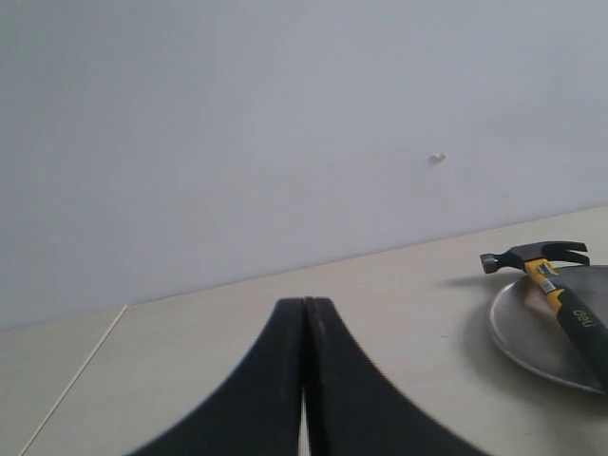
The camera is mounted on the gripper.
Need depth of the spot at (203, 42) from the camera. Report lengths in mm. 598 millimetres.
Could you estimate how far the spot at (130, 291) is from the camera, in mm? 729 millimetres.
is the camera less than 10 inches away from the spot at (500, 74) Nope.
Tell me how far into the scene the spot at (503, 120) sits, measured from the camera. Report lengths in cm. 63.7 centimetres.
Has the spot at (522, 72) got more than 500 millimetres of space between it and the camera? Yep.
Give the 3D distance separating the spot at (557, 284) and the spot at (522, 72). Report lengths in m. 0.294 metres.
